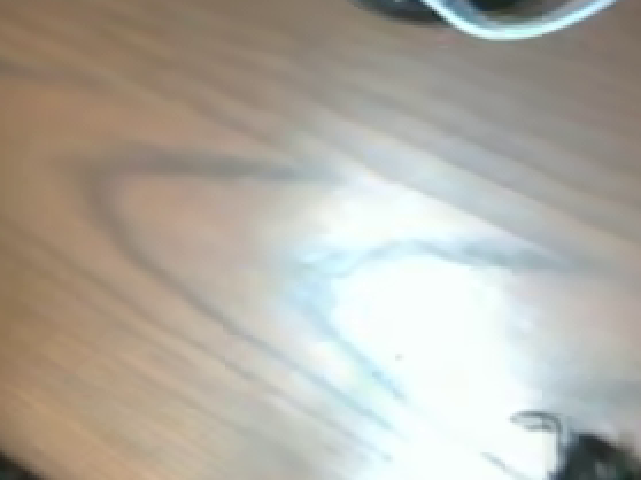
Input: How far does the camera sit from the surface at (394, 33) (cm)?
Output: 22.9 cm
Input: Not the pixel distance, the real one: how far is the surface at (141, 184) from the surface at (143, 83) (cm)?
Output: 3.9 cm
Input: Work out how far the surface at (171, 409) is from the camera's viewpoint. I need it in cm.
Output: 30.7 cm
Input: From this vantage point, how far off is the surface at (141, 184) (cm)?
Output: 28.0 cm
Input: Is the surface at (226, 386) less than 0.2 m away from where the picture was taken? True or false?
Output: False
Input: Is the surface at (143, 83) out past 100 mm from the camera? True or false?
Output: True
